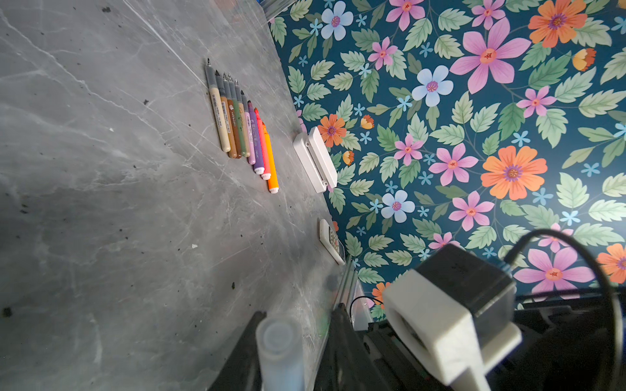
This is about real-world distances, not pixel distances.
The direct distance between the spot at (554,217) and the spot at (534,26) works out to 391 mm.
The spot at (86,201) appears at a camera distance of 144 mm.
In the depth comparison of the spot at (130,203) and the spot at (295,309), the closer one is the spot at (130,203).
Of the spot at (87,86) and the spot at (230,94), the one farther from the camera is the spot at (230,94).
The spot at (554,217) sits 501 mm from the camera.
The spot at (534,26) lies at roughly 461 mm from the camera.
